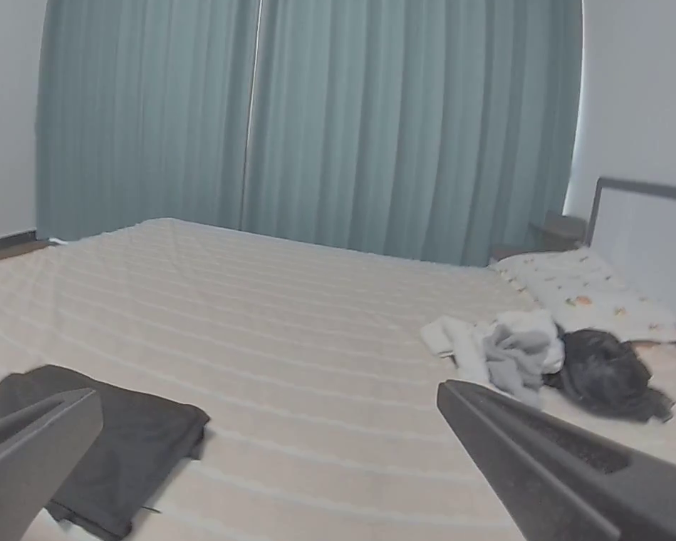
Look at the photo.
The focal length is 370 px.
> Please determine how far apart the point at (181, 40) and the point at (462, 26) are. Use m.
1.52 m
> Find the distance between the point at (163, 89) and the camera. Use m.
1.77 m
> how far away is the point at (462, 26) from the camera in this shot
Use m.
1.57 m
